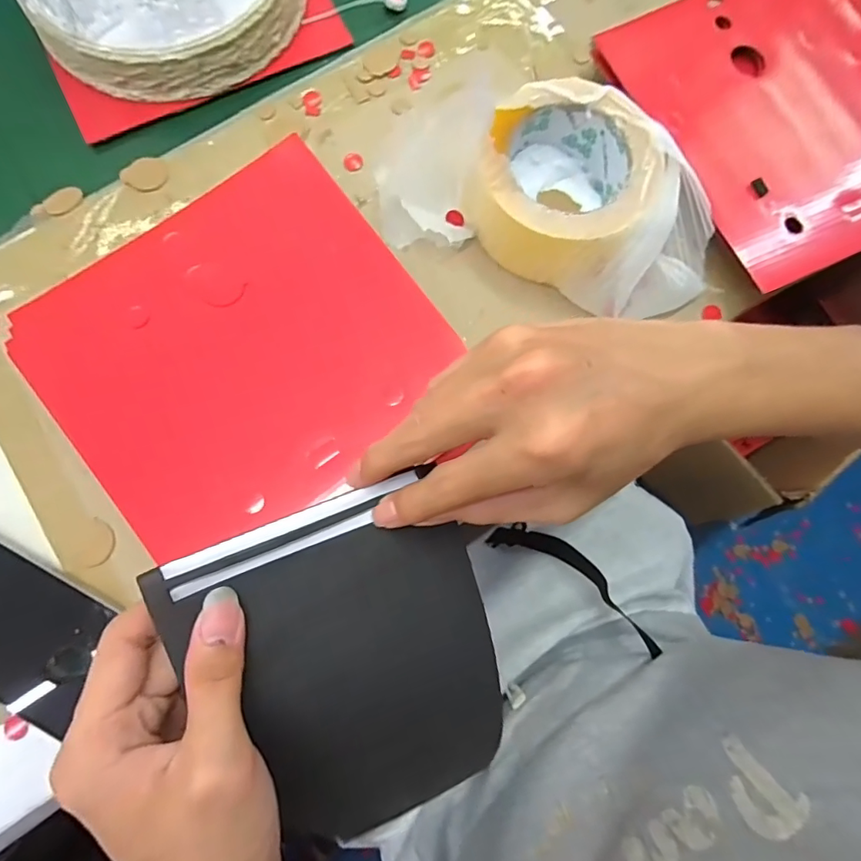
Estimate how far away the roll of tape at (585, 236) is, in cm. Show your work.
Edge pixels: (556, 80), (556, 287)
Real size ≈ 13.7 cm
Apparent size = 287 − 80 = 207 px
Focal length ≈ 490 px
Distance = focal length × real size / apparent size = 490 × 13.7 / 207 = 32.4 cm
